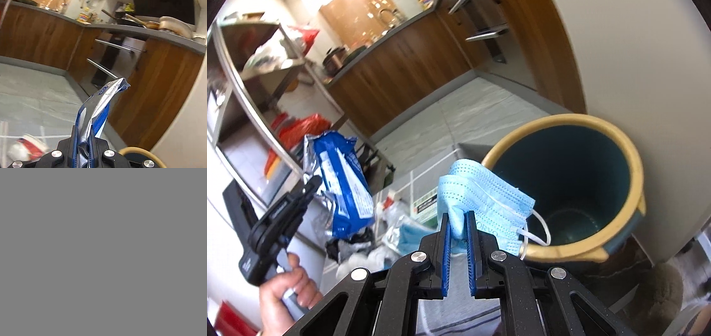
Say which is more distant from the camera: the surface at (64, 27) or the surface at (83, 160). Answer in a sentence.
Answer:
Given the surface at (64, 27) and the surface at (83, 160), the farther one from the lens is the surface at (64, 27).
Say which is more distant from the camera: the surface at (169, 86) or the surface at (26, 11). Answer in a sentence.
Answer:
Given the surface at (169, 86) and the surface at (26, 11), the farther one from the lens is the surface at (26, 11).
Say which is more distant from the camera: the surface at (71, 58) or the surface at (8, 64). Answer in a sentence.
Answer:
Given the surface at (71, 58) and the surface at (8, 64), the farther one from the lens is the surface at (71, 58).
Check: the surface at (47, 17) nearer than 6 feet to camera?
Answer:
yes
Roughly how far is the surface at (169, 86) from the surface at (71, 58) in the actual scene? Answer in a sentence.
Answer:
The surface at (169, 86) and the surface at (71, 58) are 4.5 feet apart.
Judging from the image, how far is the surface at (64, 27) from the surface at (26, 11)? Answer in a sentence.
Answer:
The Euclidean distance from the surface at (64, 27) to the surface at (26, 11) measures 1.8 feet.
